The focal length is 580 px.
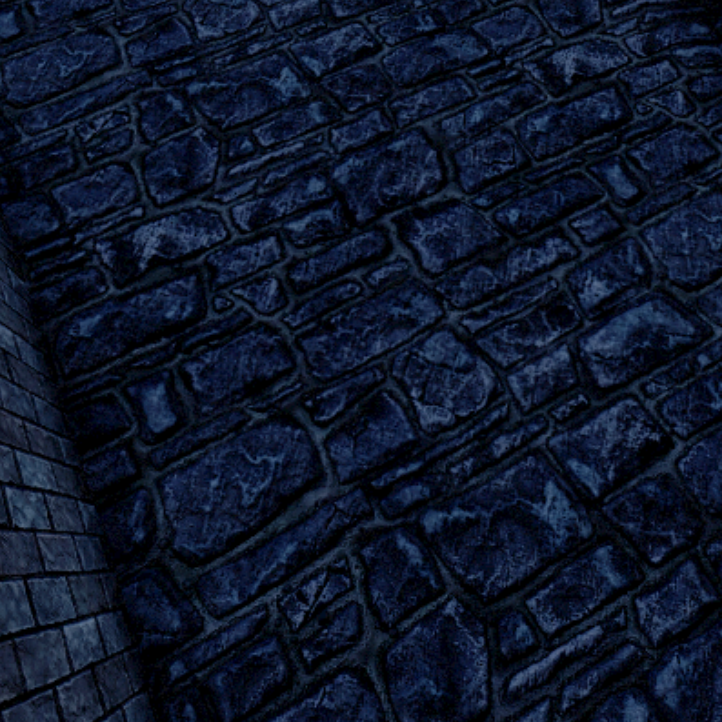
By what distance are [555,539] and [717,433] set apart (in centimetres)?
120

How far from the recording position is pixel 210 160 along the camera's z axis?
4.00 metres

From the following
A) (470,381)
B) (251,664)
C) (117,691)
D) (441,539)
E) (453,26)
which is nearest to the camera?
(117,691)

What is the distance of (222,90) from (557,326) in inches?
118

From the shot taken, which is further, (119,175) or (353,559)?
(119,175)

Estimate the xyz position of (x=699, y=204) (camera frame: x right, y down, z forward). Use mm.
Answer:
(2385, -1126, 4093)

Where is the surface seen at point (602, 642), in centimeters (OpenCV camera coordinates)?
(123, 141, 325)

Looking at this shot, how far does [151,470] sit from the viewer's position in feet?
11.0

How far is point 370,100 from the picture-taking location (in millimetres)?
4225

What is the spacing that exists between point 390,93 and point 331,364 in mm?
2205

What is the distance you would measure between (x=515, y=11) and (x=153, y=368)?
4.05m

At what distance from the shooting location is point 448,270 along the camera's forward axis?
3837 mm

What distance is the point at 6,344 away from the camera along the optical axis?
2.93 m

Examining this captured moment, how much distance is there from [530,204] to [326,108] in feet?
5.47

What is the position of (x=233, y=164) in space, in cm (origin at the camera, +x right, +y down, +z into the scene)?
(-92, -142, 400)

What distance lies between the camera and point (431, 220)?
3942mm

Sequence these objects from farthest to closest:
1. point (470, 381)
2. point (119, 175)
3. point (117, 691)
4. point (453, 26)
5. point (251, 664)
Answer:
point (453, 26) → point (119, 175) → point (470, 381) → point (251, 664) → point (117, 691)

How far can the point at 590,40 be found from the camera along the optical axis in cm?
452

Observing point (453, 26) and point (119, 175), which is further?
point (453, 26)

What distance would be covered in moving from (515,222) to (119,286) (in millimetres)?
2692

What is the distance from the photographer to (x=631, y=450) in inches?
140

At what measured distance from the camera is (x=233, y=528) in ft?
10.8

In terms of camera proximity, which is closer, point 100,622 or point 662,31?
point 100,622
